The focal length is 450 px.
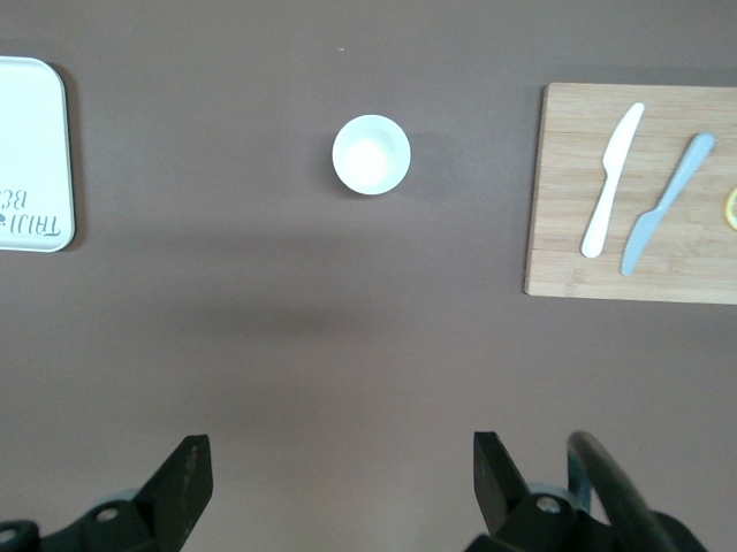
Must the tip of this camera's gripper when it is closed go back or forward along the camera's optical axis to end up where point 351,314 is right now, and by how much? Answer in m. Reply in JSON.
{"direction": "forward", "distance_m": 0.389}

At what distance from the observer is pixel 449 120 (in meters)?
0.507

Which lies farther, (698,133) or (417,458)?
(417,458)

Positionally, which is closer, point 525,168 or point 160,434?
point 525,168

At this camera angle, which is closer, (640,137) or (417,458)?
(640,137)

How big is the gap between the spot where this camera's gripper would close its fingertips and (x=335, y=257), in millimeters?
387

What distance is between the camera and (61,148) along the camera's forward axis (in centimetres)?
52.2

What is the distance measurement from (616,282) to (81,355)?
676 millimetres

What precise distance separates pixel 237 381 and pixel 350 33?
44.0 cm

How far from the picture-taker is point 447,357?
1.831ft

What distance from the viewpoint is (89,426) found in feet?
1.950

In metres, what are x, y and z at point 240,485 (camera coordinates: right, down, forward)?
(-0.179, 0.284, 0.602)

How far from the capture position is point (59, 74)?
511 mm

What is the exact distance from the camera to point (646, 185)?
49.9 centimetres

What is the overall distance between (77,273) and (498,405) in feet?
1.828

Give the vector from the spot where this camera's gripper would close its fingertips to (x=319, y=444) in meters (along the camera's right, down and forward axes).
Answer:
(-0.058, 0.161, 0.423)

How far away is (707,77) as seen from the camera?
1.601ft

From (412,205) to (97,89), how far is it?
391 mm

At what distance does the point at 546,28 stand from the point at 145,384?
647 mm

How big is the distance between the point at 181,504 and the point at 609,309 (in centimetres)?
53.9

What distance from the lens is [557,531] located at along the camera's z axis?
0.311 feet

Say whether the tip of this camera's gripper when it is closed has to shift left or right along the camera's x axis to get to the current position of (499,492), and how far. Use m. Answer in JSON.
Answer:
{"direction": "right", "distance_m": 0.044}

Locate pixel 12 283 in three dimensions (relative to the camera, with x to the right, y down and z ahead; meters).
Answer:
(-0.457, 0.007, 0.561)

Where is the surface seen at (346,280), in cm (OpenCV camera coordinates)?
(-3.1, 0.3, 54.5)

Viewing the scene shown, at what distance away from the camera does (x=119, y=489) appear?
0.611m

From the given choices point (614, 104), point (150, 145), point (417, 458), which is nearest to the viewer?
point (614, 104)

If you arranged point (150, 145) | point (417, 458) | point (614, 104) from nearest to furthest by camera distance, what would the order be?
1. point (614, 104)
2. point (150, 145)
3. point (417, 458)
